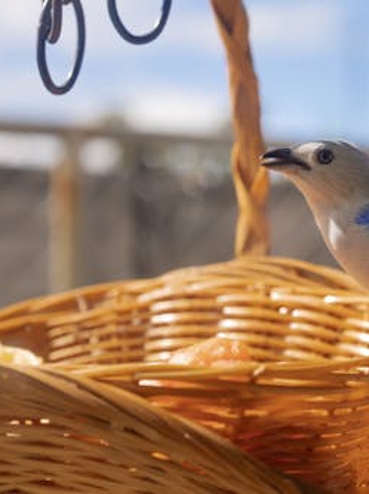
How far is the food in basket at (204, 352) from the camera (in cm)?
83.1
